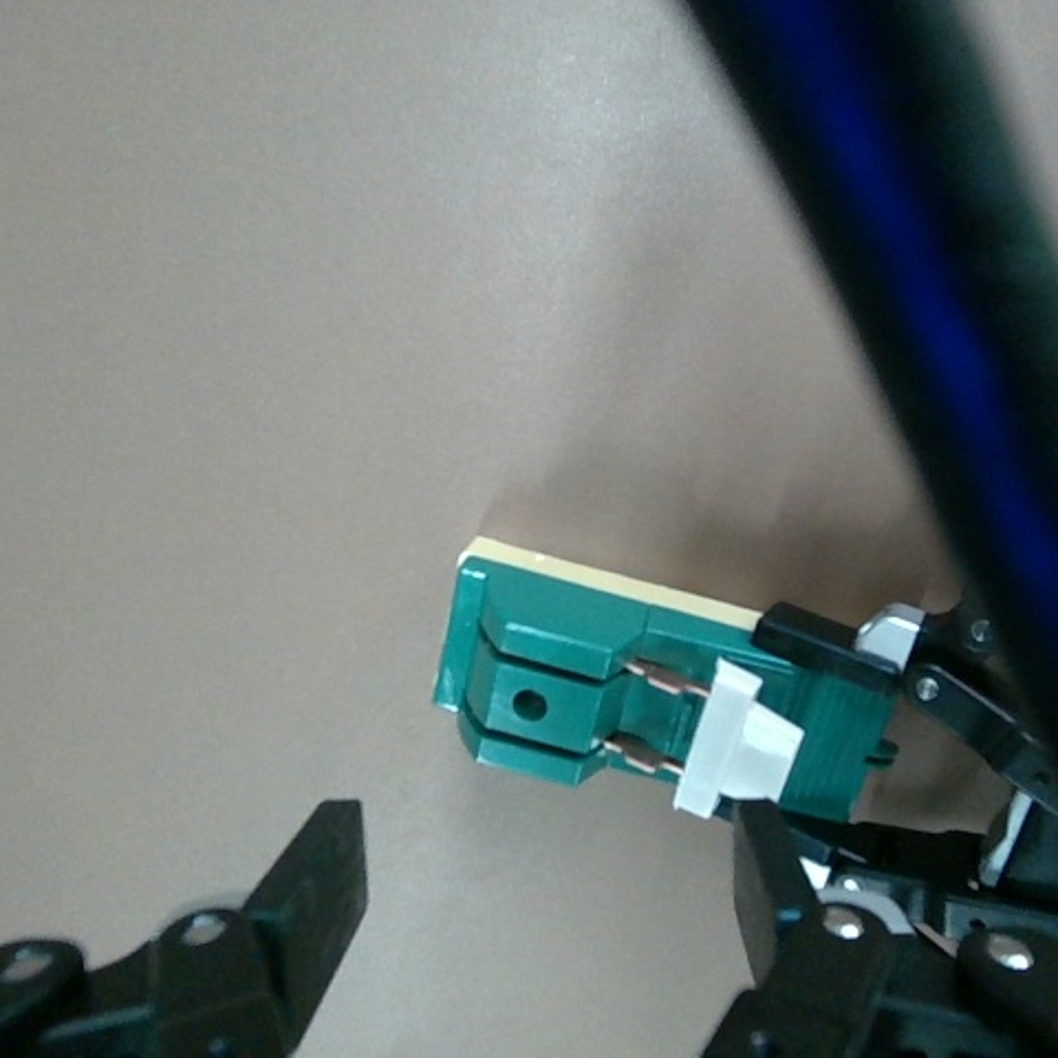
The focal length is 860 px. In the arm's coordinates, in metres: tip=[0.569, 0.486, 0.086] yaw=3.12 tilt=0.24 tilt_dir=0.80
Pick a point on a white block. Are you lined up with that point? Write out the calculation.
White block: at (741, 746)
Spot straight below the gripper: (586, 725)
Error right in the image ≈ 0.037 m
Error up in the image ≈ -0.004 m
Image right, in the arm's axes = (cos(yaw), sin(yaw)) = (cos(3.12), sin(3.12)) = (-1.000, 0.022)
Image up, in the arm's axes = (-sin(yaw), cos(yaw)) = (-0.022, -1.000)
Move = error right × image right + error up × image up = 0.037 × (-1.000, 0.022) + (-0.004) × (-0.022, -1.000) = (-0.037, 0.005) m
Goal = tip + move = (0.569, 0.486) + (-0.037, 0.005) = (0.532, 0.491) m
Distance to move = √((-0.037)² + 0.005²) = 0.037 m
Lined up (within 0.02 m)? 0.037 ≥ 0.02, so no
